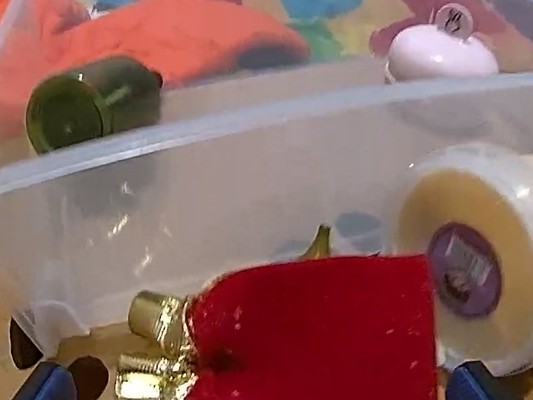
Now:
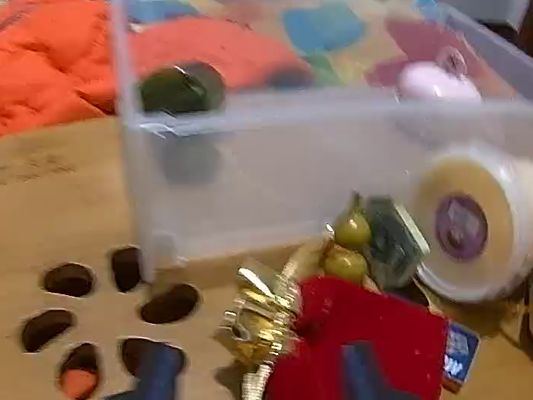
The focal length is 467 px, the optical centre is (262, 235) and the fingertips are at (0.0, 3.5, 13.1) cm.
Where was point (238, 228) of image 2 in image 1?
[159, 281]
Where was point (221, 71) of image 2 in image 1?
[160, 65]
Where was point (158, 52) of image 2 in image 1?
[107, 43]
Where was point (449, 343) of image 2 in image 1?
out of view
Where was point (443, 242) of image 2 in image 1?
[441, 291]
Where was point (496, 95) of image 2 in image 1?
[514, 62]
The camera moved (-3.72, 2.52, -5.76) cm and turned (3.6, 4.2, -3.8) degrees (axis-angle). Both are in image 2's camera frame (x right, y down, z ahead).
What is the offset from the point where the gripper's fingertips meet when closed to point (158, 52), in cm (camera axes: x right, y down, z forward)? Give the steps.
In image 1: (107, 43)
Lens distortion: too large to triangulate
Depth ≈ 28.0 cm
Right of the camera ≈ -6.7 cm
Down from the camera ≈ -11.8 cm
From the fingertips = (right, down, depth) - fingertips = (-6.7, -11.8, 28.0) - (0.0, 3.5, 13.1) = (-6.7, -15.3, 14.9) cm
Would the fingertips close on that exact spot? no
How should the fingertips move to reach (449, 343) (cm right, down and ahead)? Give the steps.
In image 1: out of view, so can't triangulate
Depth ≈ 17.5 cm
Right of the camera ≈ 7.6 cm
Down from the camera ≈ 4.4 cm
From the fingertips = (right, down, depth) - fingertips = (7.6, 4.4, 17.5) - (0.0, 3.5, 13.1) = (7.6, 0.9, 4.4) cm
Would the fingertips close on that exact spot? no
